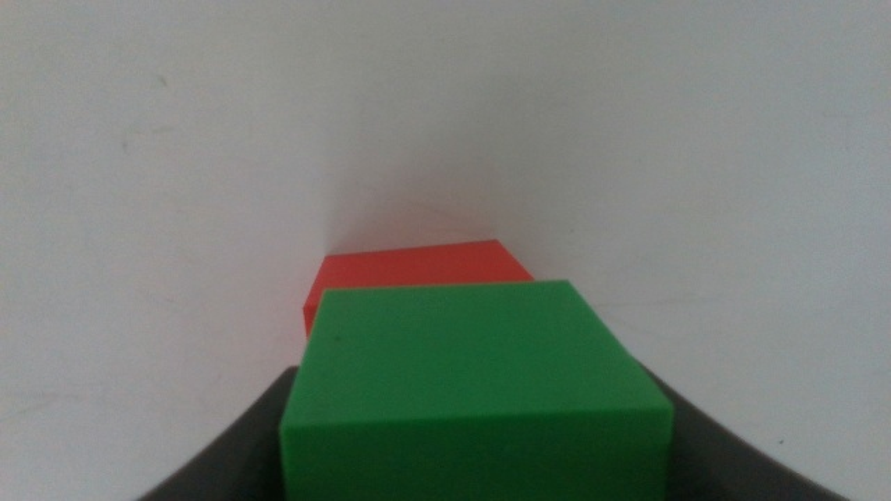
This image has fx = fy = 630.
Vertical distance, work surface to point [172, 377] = 0.000 metres
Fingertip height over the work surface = 0.067 metres
